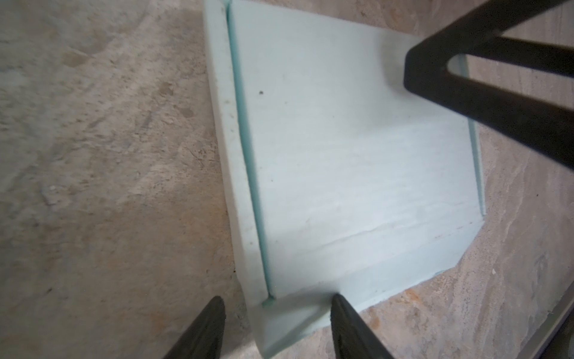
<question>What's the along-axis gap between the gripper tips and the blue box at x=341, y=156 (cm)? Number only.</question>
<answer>2.1</answer>
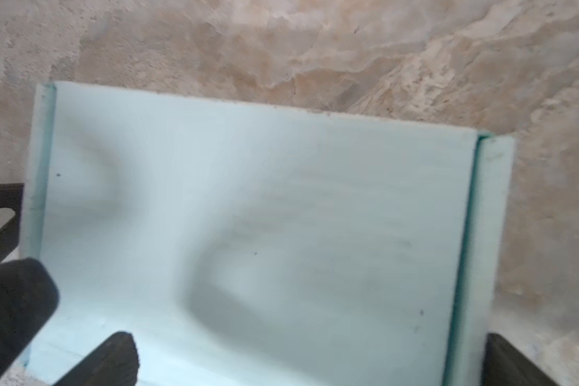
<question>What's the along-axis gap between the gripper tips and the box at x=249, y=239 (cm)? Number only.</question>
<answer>2.1</answer>
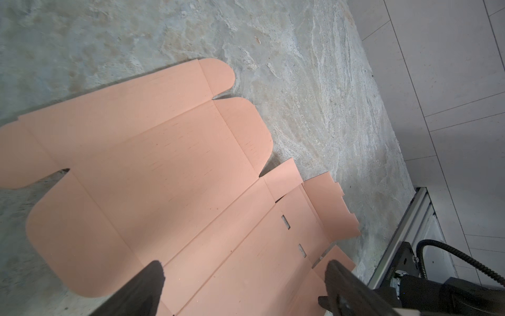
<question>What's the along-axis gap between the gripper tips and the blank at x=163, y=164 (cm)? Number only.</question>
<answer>9.2</answer>
